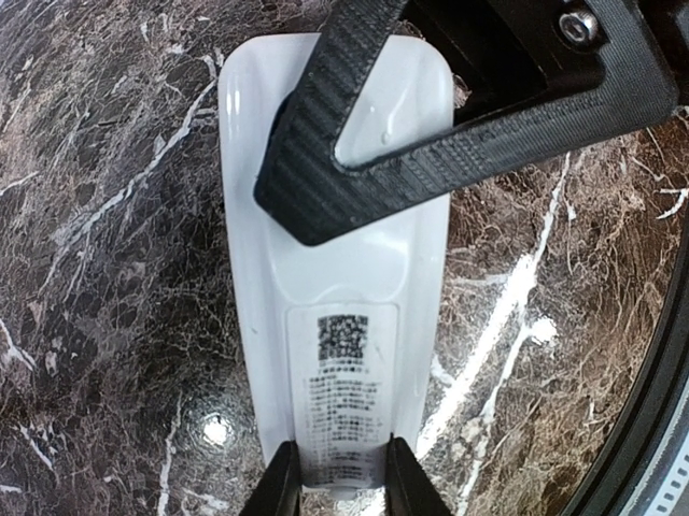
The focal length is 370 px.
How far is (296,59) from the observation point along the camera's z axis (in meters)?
0.062

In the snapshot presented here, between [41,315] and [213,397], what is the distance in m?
0.132

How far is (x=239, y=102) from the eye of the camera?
0.065 m

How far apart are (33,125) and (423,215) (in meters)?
0.297

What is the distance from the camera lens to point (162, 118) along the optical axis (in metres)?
0.201

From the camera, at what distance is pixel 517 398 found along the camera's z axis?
0.178 metres

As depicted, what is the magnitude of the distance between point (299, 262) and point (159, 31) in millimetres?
247

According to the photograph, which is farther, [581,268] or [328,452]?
[581,268]

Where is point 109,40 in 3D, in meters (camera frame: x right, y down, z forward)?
(-0.174, -0.169, 0.212)

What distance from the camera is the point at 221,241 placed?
7.51 inches

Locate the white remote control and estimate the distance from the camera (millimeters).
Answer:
(345, 280), 75 millimeters

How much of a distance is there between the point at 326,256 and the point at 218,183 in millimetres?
143

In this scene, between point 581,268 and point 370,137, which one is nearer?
point 370,137

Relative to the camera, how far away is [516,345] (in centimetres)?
18.2

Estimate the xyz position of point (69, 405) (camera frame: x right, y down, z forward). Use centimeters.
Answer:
(-16.8, 9.3, 17.8)

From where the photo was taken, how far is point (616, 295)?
184 millimetres

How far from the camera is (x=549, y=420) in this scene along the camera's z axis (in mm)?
176

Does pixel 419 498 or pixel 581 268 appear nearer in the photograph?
pixel 419 498
